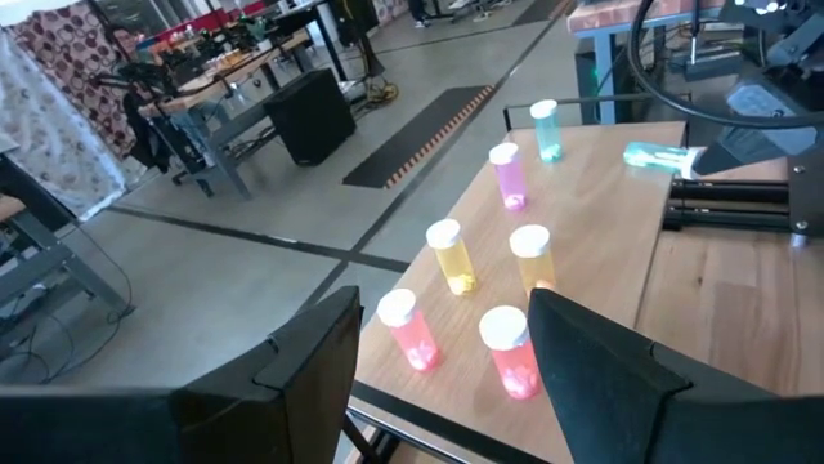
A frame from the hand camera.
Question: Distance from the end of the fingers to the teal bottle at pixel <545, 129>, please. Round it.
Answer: 38 cm.

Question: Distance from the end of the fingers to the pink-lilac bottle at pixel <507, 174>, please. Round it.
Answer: 30 cm.

